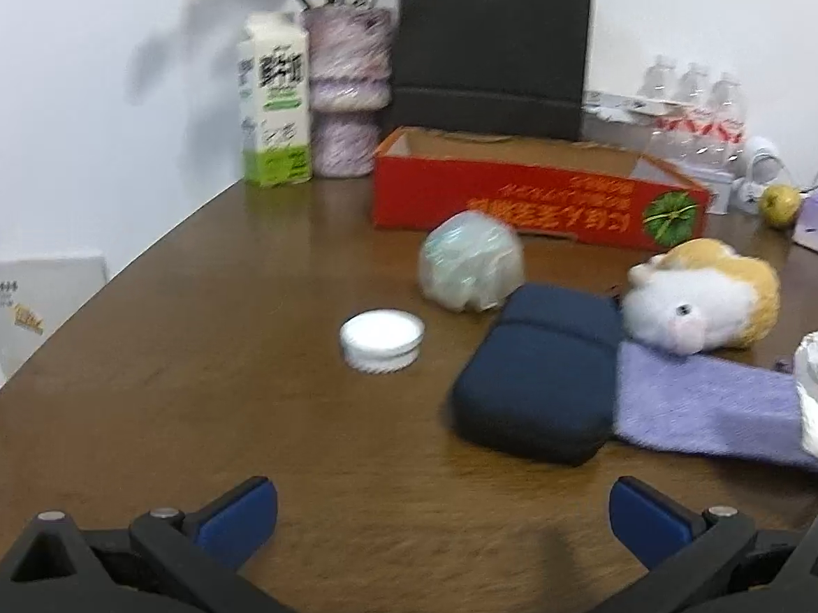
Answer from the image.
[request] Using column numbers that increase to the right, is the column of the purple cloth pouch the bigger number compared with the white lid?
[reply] yes
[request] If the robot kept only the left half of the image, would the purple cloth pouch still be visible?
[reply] no
